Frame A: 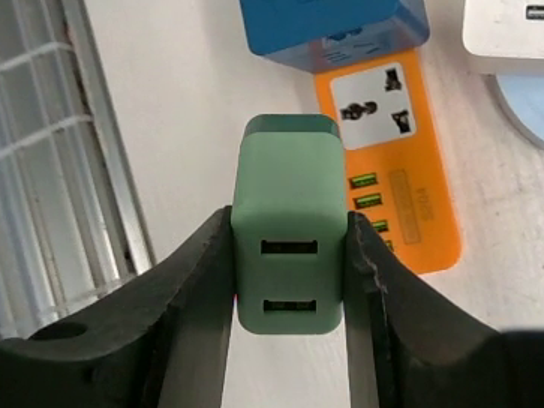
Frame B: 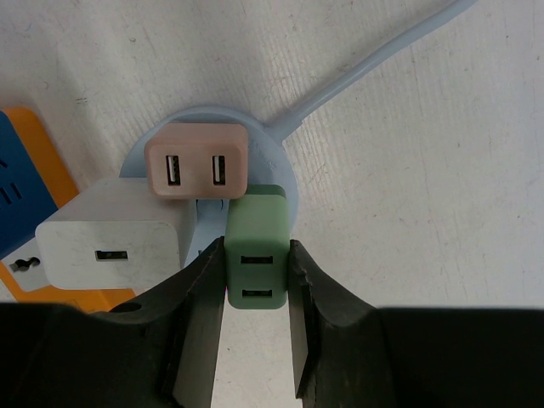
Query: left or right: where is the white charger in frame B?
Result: left
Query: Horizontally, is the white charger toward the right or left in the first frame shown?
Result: right
